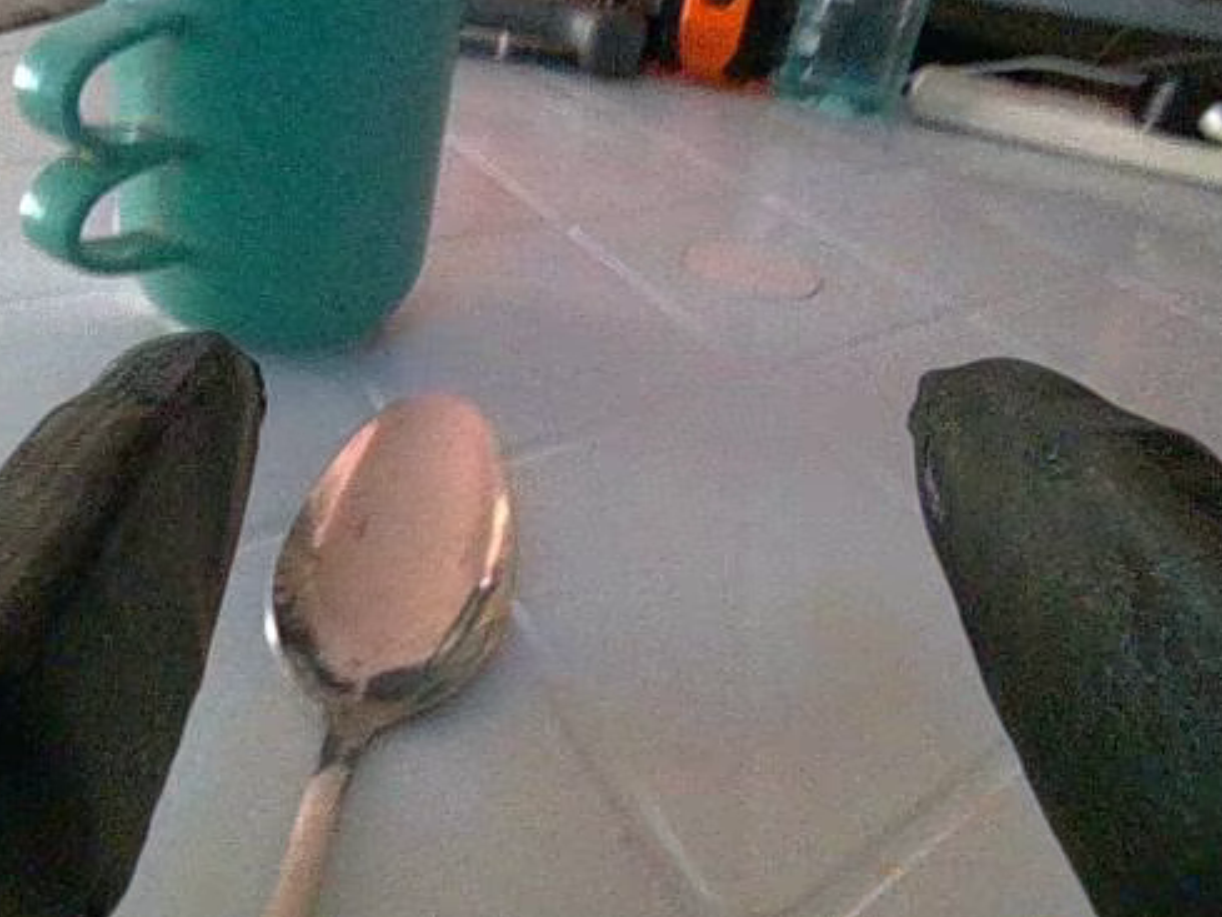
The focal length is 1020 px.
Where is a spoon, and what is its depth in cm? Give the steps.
Location: (393, 543)
Endpoints: (270, 589), (434, 706)
Span in the image = sqrt((434 - 270)^2 + (706 - 589)^2) = 201 px
Physical span: about 3.3 cm
Depth = focal length * physical span / span in the image = 1020 * 3.3 / 201 = 16.7 cm
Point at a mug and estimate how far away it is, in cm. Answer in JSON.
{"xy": [283, 118], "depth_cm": 20.2}
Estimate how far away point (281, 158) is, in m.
0.21
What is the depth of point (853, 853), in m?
0.15
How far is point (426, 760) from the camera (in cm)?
15.5
